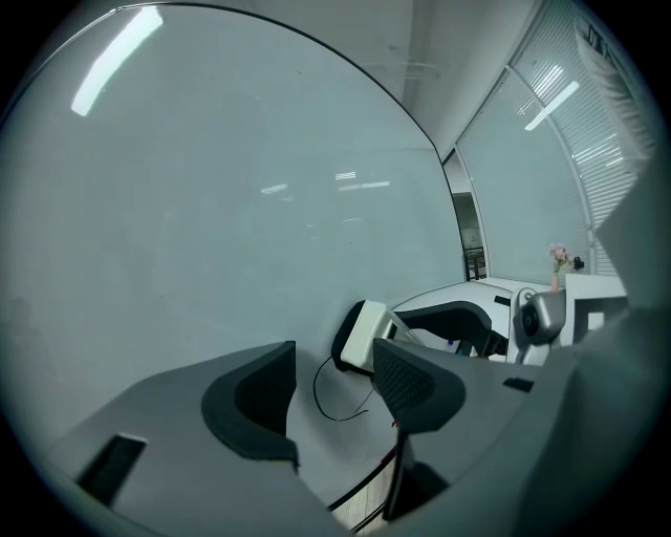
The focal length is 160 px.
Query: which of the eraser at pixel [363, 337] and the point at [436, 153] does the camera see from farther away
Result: I'd go with the point at [436, 153].
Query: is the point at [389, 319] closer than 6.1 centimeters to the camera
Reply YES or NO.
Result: NO
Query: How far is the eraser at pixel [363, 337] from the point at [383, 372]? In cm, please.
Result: Roughly 3.6 centimeters in a straight line.
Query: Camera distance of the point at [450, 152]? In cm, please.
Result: Estimated at 144.5 centimeters.
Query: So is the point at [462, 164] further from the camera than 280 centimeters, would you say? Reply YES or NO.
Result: NO
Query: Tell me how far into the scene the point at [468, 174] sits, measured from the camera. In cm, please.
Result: Roughly 126.6 centimeters from the viewpoint.
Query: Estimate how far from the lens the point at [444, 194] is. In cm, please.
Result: Close to 48.9 centimeters.
